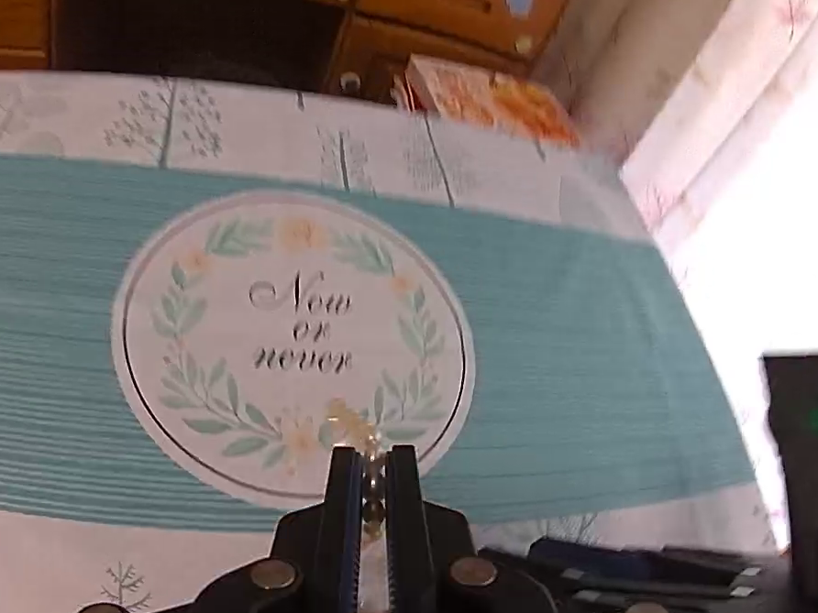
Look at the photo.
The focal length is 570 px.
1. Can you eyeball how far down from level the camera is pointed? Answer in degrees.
48 degrees
